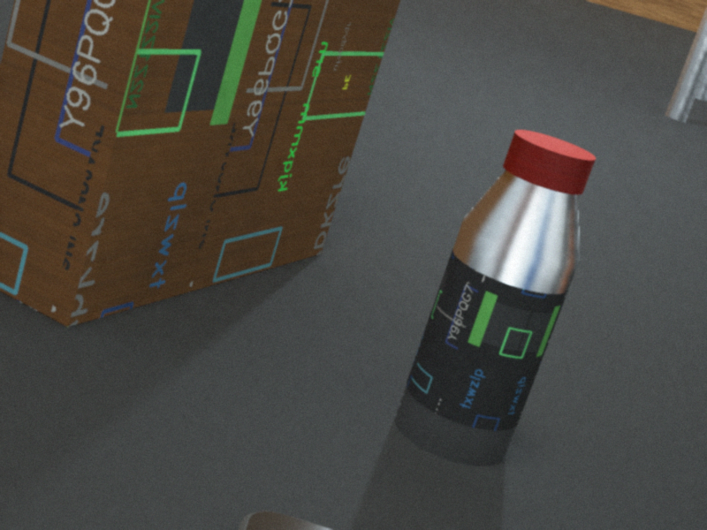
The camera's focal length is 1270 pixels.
- For this image, determine the depth of the surface at (497, 450). In inches, please.
- 18.4 in
- Now find how far the bottle located at (497, 305) is from the surface at (497, 450). In inches, please.
- 2.3 in
- What is the direct line distance between the surface at (319, 221) and the surface at (444, 336) (inches)?
- 7.3 in
- What distance separates the bottle located at (497, 305) from the camera (inches)?
- 17.5 in
- What distance is the surface at (655, 250) from the camera at (inches)?
- 35.1 in
- What distance is there between the surface at (97, 138) and the surface at (554, 384) (inches)?
- 9.4 in
- the depth at the surface at (444, 336) (inches)?
- 18.0 in
- please estimate depth for the surface at (473, 507)
In inches, please.
- 17.1 in
